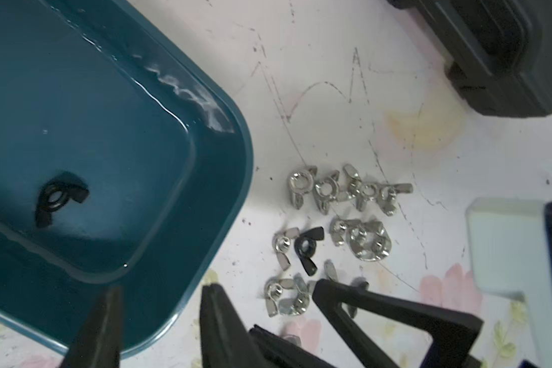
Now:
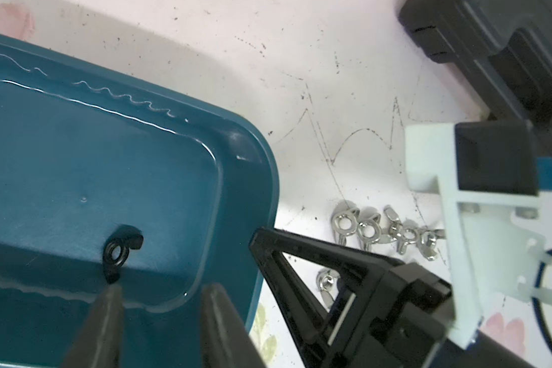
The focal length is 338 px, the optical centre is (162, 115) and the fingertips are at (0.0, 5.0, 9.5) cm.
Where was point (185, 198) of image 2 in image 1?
[144, 167]
